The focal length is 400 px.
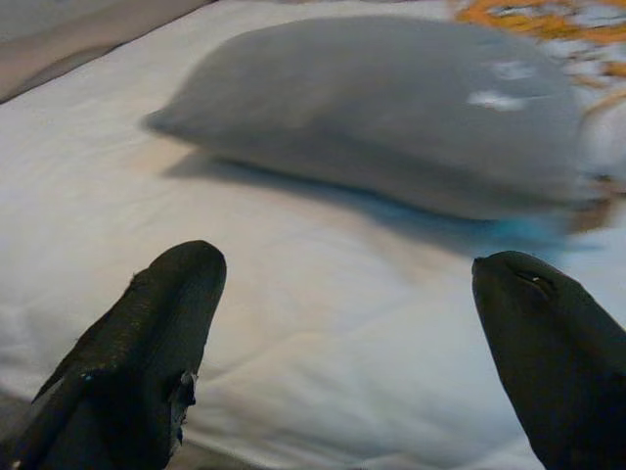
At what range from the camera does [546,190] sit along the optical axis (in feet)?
0.864

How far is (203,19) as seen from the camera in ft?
3.178

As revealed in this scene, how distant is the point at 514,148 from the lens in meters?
0.274

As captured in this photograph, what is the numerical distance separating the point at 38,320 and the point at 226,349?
0.180m

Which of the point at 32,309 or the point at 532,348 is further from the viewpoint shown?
the point at 32,309

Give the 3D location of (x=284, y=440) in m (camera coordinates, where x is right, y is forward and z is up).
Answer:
(-0.024, 0.293, -0.149)

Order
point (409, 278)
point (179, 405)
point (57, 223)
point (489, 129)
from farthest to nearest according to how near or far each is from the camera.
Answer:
point (57, 223), point (409, 278), point (489, 129), point (179, 405)

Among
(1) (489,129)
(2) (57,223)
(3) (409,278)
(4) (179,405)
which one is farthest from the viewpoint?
(2) (57,223)

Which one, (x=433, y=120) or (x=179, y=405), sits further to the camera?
(x=433, y=120)

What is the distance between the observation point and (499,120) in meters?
0.283

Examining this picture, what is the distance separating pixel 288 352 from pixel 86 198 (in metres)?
0.297

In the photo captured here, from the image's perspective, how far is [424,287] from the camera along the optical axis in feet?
1.089

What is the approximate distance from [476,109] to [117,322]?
28.9 cm

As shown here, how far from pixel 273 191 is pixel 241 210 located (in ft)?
0.134

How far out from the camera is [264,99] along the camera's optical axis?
36.0 cm

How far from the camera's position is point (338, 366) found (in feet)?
0.987

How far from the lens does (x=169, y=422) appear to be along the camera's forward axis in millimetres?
70

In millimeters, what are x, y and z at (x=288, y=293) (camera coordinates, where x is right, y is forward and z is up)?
(-24, 337, -47)

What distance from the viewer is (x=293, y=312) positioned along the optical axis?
1.069 feet

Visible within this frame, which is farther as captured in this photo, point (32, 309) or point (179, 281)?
point (32, 309)

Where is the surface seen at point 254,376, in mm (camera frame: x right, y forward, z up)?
(-47, 305, -106)

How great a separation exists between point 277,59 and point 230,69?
0.049 metres

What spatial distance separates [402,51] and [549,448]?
32.8cm
